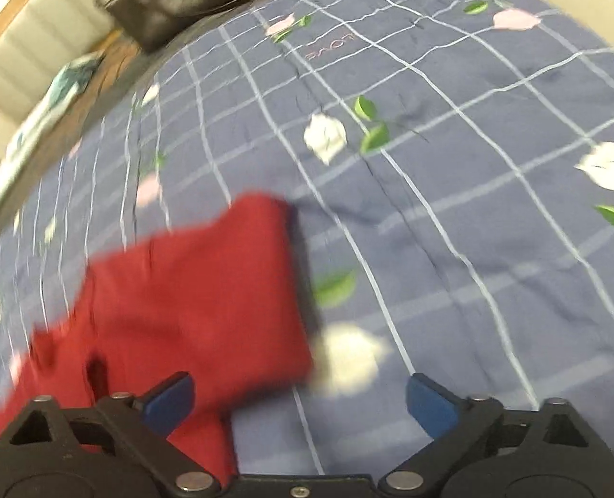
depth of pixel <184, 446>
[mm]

216

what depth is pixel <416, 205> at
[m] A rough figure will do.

0.23

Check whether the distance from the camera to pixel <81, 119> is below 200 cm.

Yes.

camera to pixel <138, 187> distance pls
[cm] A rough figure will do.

39

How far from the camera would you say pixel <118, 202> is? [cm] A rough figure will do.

40

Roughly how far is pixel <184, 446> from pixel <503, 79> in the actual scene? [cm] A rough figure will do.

38

